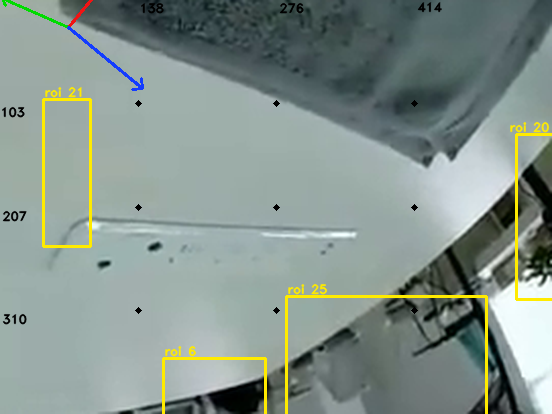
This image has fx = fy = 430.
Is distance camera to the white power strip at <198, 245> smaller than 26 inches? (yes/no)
yes
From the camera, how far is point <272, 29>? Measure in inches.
6.3 inches
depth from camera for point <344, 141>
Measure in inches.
10.9 inches
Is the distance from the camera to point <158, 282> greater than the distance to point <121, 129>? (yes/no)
yes
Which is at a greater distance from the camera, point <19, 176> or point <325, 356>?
point <325, 356>
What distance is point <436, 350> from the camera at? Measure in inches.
174.8 inches
